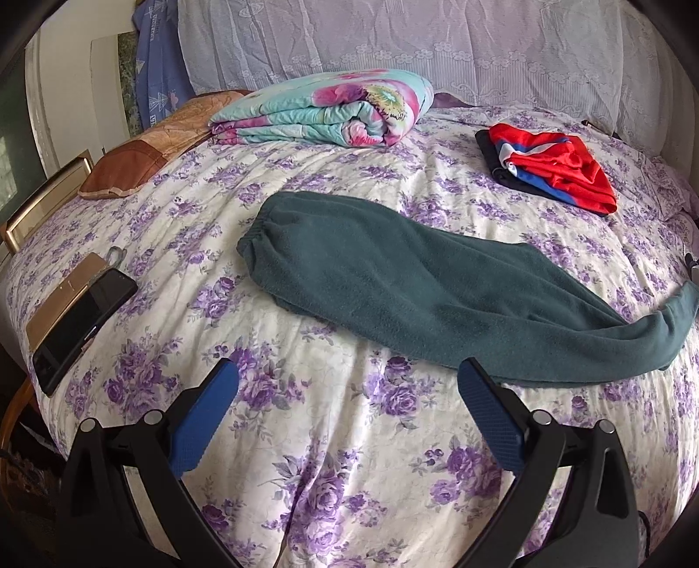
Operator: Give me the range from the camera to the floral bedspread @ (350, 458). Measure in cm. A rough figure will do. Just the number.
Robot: 12
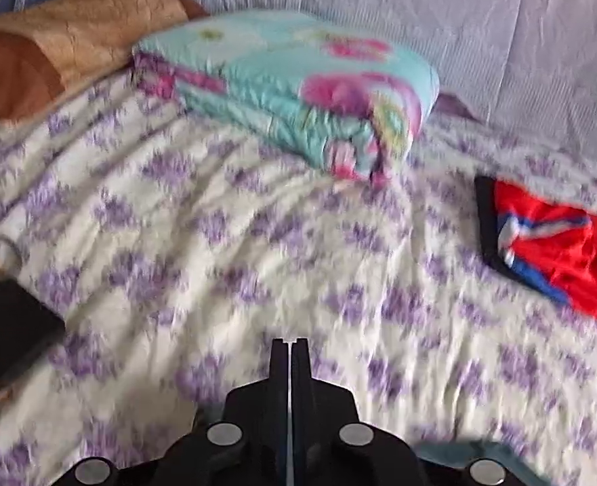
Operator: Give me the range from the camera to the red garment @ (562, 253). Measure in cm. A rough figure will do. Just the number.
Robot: 51
